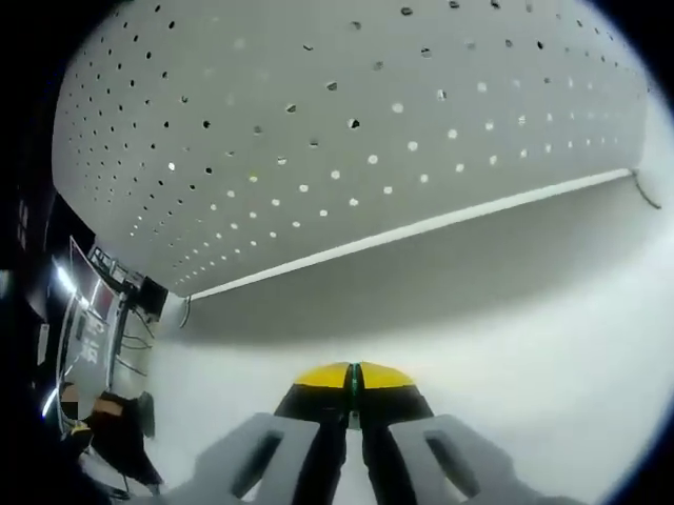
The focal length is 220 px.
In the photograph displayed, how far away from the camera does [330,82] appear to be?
0.086 meters

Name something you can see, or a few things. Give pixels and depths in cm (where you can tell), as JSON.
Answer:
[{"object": "thin green hook", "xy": [355, 384]}, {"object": "upright pegboard", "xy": [348, 136], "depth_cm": 11.2}]

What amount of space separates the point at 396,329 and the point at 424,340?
0.021m

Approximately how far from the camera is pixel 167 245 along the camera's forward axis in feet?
0.630

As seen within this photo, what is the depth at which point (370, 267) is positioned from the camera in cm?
17.8

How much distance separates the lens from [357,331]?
15.2 cm

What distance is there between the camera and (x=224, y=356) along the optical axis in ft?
0.661

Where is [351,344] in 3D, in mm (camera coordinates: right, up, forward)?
(0, -61, 149)

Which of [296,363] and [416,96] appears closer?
[416,96]

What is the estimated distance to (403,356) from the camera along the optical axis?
12.8 centimetres

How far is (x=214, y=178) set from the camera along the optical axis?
0.130 metres

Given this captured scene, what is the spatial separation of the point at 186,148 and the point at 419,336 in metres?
0.199

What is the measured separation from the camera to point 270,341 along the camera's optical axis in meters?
0.184

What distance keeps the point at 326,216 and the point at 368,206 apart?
0.104 feet

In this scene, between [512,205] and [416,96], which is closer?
[416,96]

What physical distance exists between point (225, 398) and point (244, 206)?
0.623 feet

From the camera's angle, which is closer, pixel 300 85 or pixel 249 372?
pixel 300 85

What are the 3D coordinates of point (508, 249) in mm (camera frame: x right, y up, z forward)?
(111, 6, 129)
